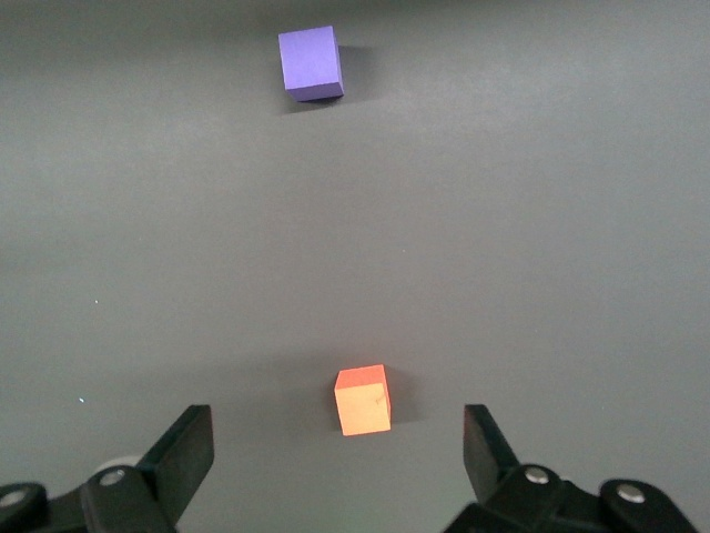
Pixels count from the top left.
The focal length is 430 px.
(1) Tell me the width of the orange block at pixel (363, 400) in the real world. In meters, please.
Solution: 0.066
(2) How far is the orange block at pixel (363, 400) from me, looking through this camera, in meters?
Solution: 0.528
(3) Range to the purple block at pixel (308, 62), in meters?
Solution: 0.471
